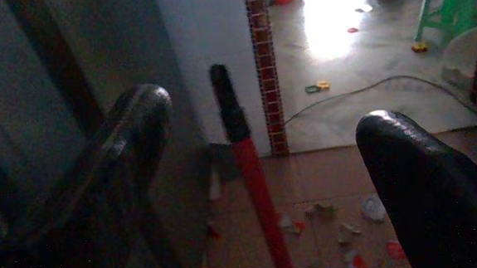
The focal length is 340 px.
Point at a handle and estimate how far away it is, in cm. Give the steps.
Location: (250, 184)
Endpoints: (248, 194), (267, 188)
Size in the image = sqrt((267 - 248)^2 + (194 - 188)^2) = 20 px
True size ≈ 2.0 cm
Distance = focal length * true size / size in the image = 340 * 2.0 / 20 = 34.0 cm
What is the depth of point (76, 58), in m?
0.549
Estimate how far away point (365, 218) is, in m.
1.100
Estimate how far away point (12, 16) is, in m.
0.502
